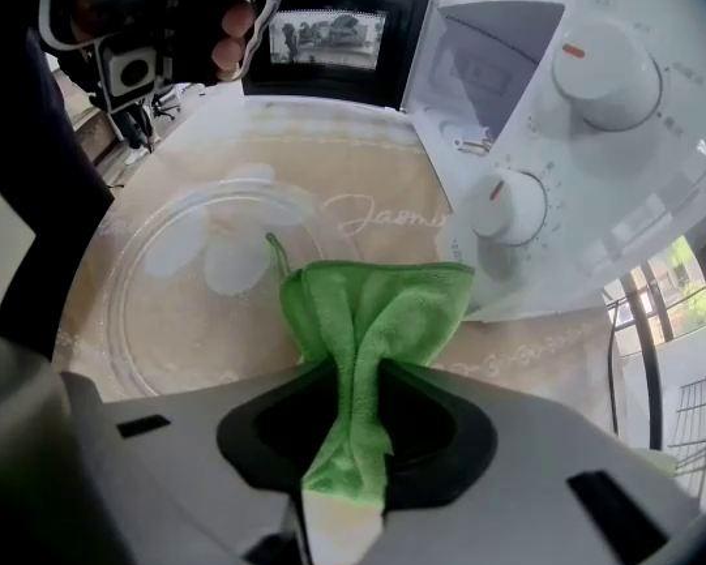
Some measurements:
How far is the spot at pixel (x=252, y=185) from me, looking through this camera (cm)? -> 19.5
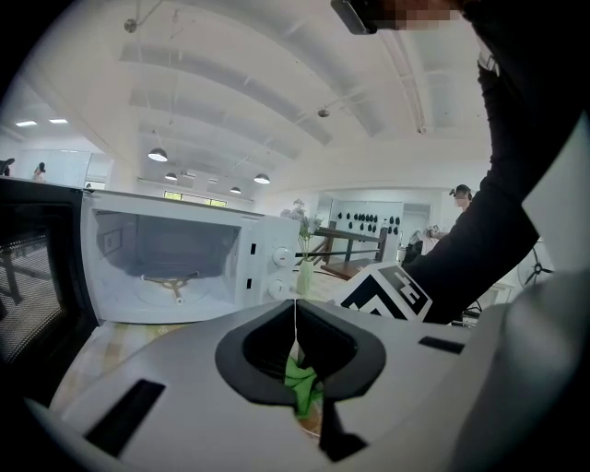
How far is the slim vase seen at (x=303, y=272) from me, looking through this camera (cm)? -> 49.0
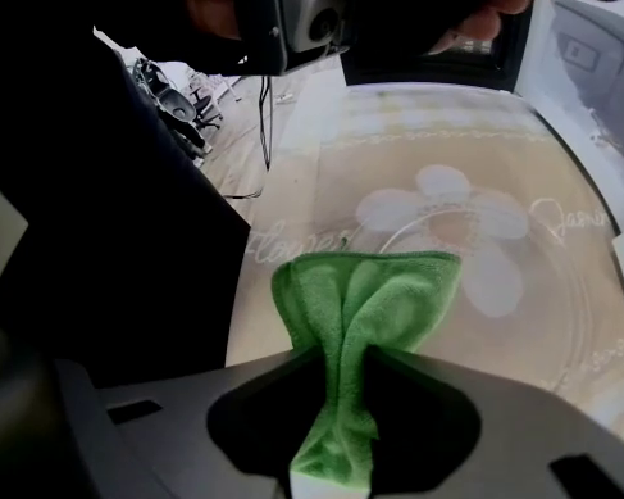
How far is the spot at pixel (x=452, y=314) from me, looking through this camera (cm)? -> 12.4
